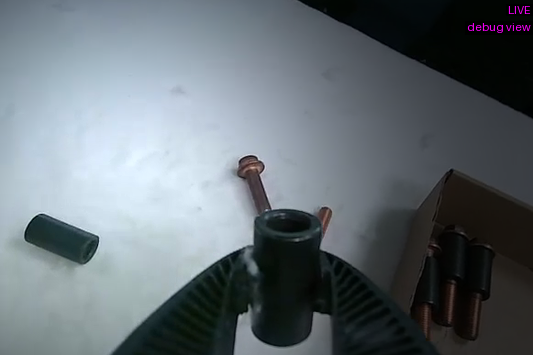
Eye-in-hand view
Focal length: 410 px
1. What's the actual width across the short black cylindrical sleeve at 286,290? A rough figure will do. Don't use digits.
two centimetres
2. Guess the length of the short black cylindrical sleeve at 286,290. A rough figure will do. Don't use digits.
four centimetres
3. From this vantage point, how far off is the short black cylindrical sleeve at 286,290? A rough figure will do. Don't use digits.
twelve centimetres
